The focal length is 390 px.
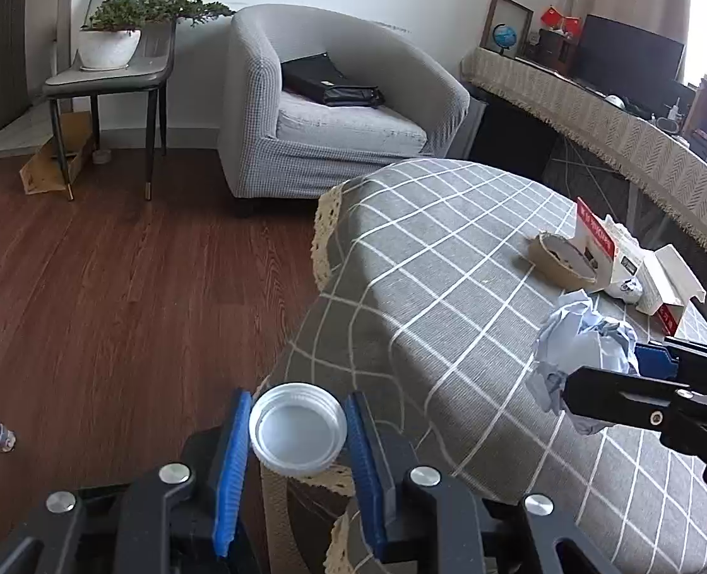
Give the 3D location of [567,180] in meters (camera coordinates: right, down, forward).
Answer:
(1.018, -0.497, 1.575)

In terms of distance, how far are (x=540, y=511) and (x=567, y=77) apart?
202.4 cm

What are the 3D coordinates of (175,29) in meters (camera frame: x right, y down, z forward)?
(-0.603, -0.958, 1.076)

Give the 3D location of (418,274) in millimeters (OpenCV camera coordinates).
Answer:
(40, -8, 236)

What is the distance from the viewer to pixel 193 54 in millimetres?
1231

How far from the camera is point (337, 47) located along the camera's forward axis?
1.282 meters

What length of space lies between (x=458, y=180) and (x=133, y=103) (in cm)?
152.2

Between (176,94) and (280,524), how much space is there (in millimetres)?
1541

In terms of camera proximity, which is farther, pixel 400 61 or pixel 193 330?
pixel 400 61

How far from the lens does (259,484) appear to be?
585 mm

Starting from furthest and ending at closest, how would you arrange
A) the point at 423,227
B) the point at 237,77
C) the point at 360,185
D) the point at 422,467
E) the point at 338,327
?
1. the point at 237,77
2. the point at 360,185
3. the point at 423,227
4. the point at 338,327
5. the point at 422,467

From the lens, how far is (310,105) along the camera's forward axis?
1.049 metres

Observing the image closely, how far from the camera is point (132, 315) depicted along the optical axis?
0.779 metres

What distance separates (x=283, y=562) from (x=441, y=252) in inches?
20.55

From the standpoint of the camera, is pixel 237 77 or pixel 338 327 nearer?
pixel 338 327

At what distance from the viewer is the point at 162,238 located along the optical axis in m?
1.009

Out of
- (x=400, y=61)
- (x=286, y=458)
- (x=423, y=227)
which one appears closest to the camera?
(x=286, y=458)

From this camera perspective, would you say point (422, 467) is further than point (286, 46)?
No

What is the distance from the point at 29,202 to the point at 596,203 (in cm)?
223.5

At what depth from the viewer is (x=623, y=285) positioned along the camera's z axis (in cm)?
28.3

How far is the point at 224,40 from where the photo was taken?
1230mm

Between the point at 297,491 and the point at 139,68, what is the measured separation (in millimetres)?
1243

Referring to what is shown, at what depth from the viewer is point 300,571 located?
47.8 centimetres
